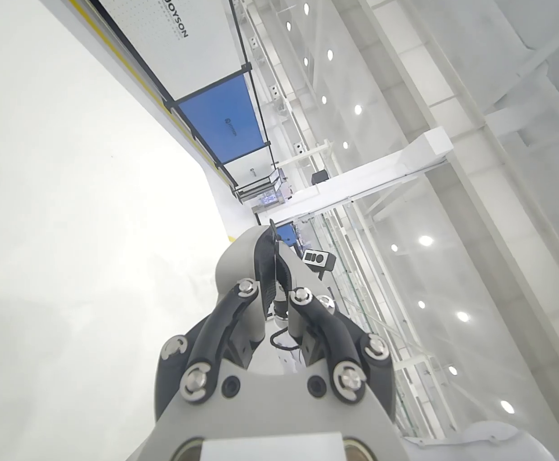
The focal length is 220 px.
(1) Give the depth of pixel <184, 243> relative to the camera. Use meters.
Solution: 0.429
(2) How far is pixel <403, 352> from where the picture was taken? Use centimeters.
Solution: 466.3
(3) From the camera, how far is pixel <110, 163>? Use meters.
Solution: 0.303
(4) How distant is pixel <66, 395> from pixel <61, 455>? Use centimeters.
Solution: 4.1
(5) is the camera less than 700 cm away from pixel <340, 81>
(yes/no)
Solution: yes
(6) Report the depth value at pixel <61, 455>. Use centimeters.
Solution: 11.9
